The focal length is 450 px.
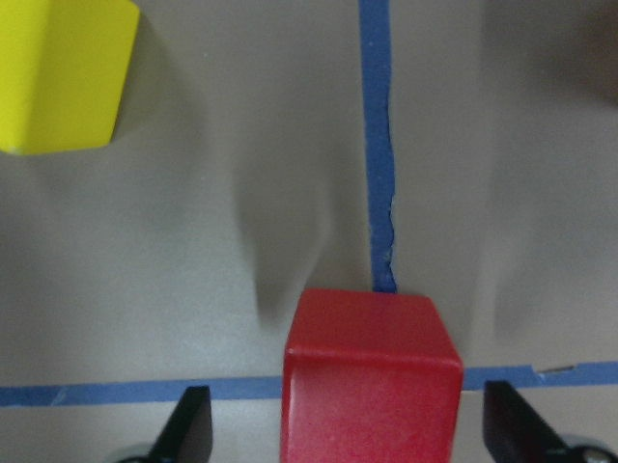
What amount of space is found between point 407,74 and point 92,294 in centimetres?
14.5

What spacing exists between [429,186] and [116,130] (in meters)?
0.114

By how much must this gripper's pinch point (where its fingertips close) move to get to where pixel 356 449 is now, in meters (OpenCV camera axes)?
(0.001, 0.005, -0.032)

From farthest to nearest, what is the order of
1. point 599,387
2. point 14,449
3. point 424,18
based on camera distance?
point 14,449, point 599,387, point 424,18

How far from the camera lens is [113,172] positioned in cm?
16.5

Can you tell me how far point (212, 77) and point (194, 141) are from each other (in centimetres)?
2.3

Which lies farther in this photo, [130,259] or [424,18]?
[130,259]

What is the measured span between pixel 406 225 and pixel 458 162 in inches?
1.11

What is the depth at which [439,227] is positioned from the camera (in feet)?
0.531

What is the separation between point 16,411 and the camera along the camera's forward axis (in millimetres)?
194

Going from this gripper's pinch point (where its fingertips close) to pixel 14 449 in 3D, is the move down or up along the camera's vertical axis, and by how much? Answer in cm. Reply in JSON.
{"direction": "down", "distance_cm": 4.0}

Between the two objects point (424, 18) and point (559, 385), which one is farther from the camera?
point (559, 385)

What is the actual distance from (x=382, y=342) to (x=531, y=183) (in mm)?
78

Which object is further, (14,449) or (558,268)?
(14,449)

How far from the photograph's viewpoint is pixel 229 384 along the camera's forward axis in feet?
0.600

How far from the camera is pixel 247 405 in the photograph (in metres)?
0.184

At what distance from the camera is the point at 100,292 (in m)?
0.178

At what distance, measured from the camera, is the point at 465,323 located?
0.170 m

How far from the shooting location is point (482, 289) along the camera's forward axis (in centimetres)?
16.6

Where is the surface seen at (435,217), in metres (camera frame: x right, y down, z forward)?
(0.045, -0.005, 0.161)

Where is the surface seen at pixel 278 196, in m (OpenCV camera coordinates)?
(-0.012, -0.013, 0.163)

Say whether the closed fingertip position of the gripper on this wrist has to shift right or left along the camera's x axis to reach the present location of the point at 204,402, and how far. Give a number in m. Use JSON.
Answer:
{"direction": "left", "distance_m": 0.045}

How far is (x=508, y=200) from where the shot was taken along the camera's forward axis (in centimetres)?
15.8

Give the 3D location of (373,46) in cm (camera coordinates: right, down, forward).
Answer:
(2.1, -6.2, 15.0)

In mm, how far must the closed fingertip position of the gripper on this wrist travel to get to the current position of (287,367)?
44

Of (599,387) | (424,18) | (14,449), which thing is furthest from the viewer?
(14,449)

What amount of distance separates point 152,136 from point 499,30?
123 millimetres
